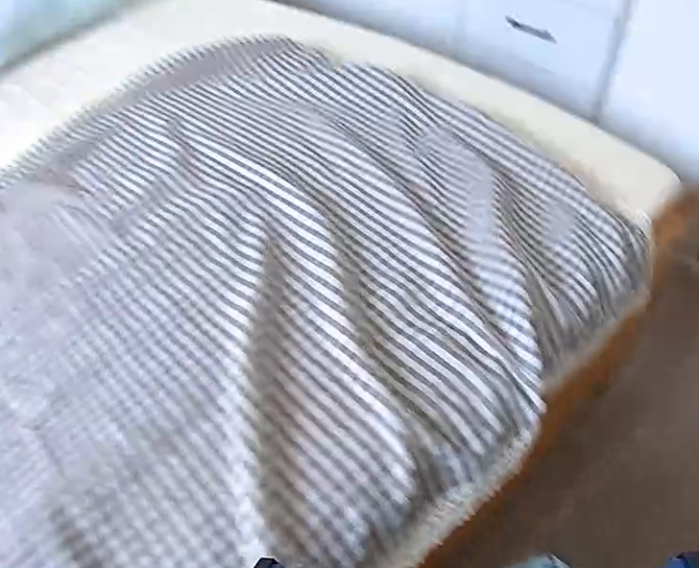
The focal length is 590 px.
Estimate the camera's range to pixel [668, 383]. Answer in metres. I'd say 1.007 m.
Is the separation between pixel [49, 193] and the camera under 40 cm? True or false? False.
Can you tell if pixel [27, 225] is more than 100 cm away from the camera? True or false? False.
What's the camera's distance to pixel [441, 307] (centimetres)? 51.8 cm.
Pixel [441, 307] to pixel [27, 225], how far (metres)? 0.508 m
